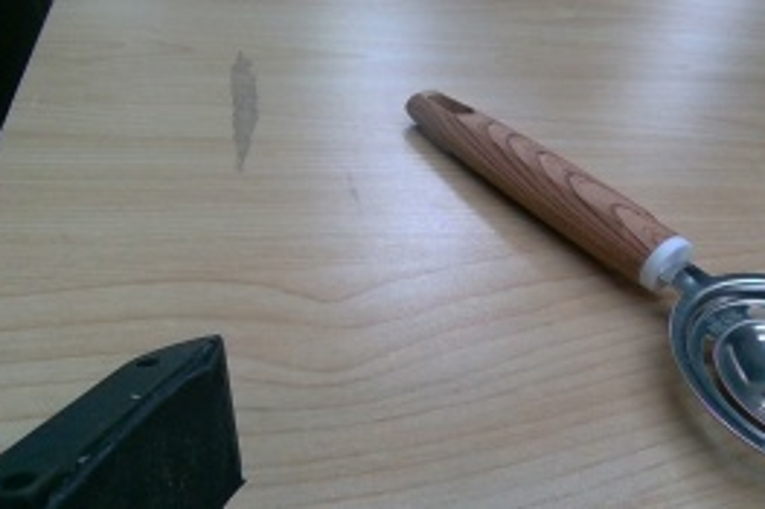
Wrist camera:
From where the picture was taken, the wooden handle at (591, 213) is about 0.19 metres away.
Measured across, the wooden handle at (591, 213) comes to 0.02 metres.
